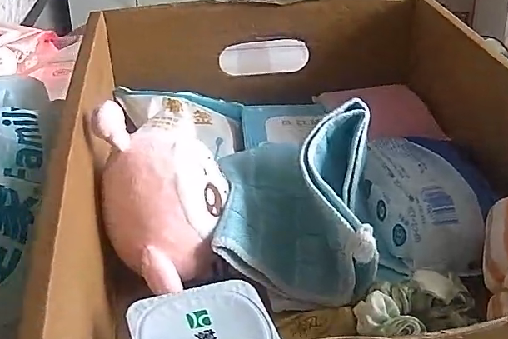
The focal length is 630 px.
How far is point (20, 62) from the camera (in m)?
0.648
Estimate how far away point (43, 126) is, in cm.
36.4
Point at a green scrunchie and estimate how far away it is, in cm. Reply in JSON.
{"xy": [413, 304], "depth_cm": 32.4}
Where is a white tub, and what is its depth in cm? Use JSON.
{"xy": [205, 329], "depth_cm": 28.3}
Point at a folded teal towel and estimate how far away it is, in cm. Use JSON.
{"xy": [296, 212], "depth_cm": 37.8}
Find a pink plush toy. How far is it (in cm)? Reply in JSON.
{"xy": [155, 204], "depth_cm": 34.3}
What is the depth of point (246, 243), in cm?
36.2
